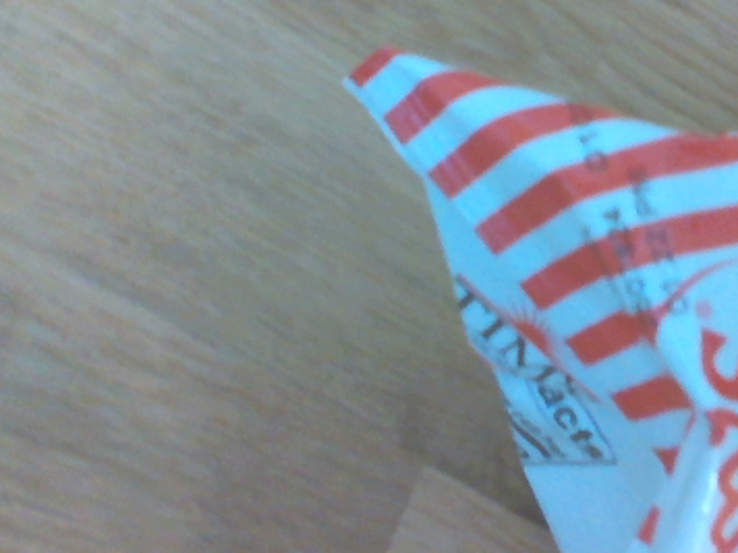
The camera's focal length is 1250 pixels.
Operator: Need depth of point column 241, row 235 from the camera. Roughly is fine.
Robot: approx. 20 cm
Operator: What is the distance between the camera and point column 494, row 423? Roughly is fine.
Robot: approx. 21 cm
Operator: At what distance from the camera does point column 262, row 135 appear? Roughly is fine.
Robot: approx. 20 cm
Operator: From this vantage point, how far off is point column 65, row 357? Roughly is fine.
Robot: approx. 19 cm
